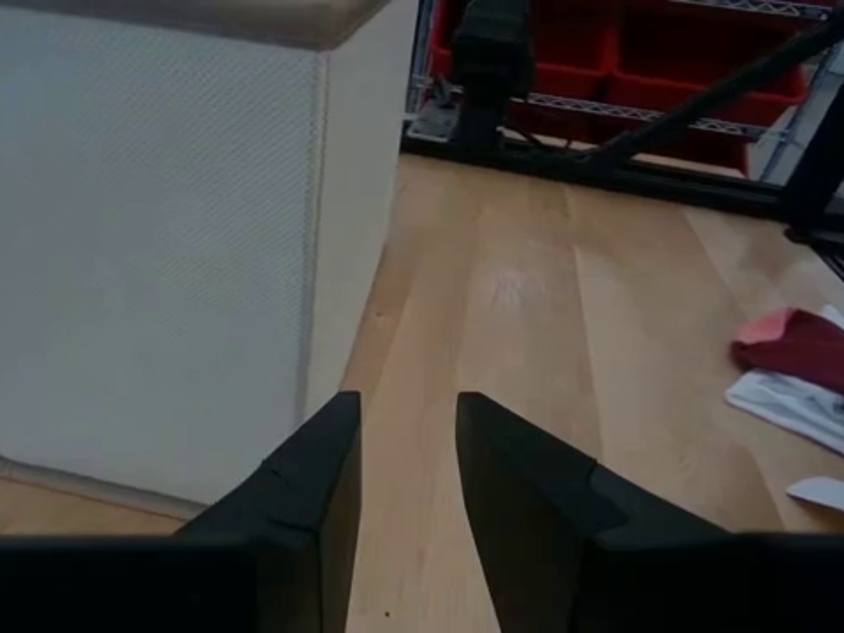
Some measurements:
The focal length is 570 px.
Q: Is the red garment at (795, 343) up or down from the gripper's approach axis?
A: down
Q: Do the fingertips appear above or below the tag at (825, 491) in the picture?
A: above
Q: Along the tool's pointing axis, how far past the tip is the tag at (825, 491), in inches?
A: 5.8
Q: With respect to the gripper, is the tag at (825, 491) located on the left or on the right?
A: right
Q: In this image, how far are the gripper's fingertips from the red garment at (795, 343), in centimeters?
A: 37.7
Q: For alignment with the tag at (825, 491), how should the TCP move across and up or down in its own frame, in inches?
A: 9.1 to the right; 5.0 down
